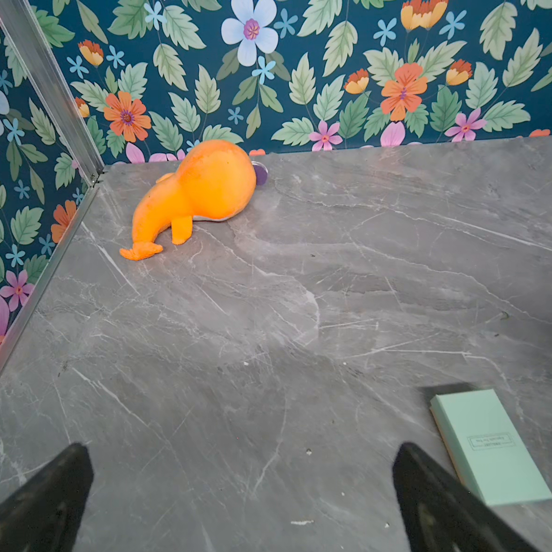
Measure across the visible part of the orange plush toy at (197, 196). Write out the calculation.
Actual size ≈ 21.9 cm
Edge pixels: (127, 258), (246, 154)
Apparent size = √((246 − 127)² + (258 − 154)²) = 158 px
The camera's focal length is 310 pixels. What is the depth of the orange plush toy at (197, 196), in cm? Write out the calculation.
Depth = focal length × actual size ÷ apparent size = 310 × 21.9 ÷ 158 = 43.0 cm
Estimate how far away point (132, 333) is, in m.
0.390
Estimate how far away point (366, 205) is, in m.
0.475
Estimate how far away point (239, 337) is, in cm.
36.9
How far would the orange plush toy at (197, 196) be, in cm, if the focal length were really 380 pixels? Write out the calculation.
Depth = focal length × actual size ÷ apparent size = 380 × 21.9 ÷ 158 = 52.7 cm
